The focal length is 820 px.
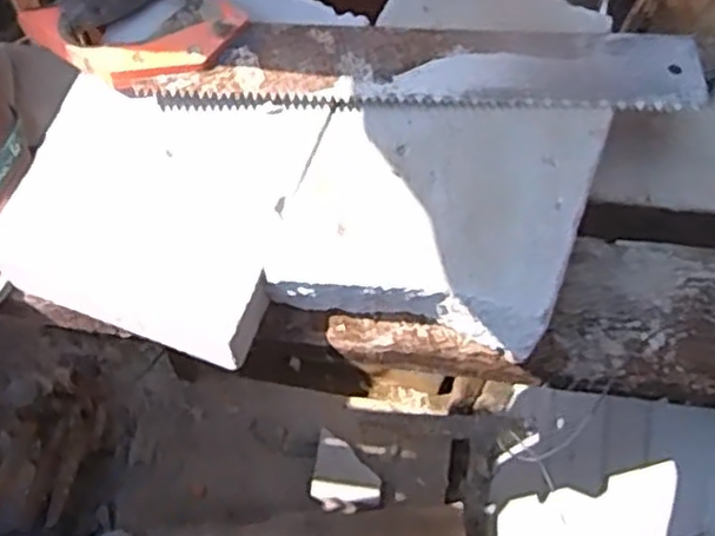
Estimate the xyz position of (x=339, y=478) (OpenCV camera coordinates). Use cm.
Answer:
(-5.8, 63.5, 246.7)

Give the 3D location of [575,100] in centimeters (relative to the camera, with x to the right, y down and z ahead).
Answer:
(16.3, -12.7, 65.0)

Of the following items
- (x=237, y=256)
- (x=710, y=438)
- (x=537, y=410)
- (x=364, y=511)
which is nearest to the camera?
(x=237, y=256)

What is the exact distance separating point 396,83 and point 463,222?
0.12 m

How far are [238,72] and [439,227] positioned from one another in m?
0.19

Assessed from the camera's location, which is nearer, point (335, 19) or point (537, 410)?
point (335, 19)

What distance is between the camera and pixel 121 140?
0.62 metres

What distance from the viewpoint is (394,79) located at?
2.088 ft

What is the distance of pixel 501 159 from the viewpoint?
61.9 cm

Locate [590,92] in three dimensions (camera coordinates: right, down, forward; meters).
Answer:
(0.176, -0.134, 0.656)

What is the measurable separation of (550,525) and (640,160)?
1586mm

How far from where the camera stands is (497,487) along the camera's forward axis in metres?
2.38

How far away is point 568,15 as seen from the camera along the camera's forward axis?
0.70 meters

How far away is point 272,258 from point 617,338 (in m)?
0.27

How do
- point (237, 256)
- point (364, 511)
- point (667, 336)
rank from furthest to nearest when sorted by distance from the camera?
point (364, 511) > point (667, 336) > point (237, 256)

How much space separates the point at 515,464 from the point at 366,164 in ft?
6.30

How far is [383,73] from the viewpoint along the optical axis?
2.097 ft

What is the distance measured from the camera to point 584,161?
2.061 feet

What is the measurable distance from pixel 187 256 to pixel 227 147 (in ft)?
0.30

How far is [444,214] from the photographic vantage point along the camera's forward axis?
0.60m

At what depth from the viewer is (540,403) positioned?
6.116ft
